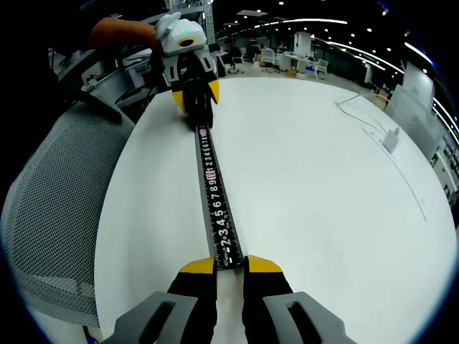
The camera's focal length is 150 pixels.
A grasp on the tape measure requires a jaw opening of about 1.0 inches.
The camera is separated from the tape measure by 5.3 inches.
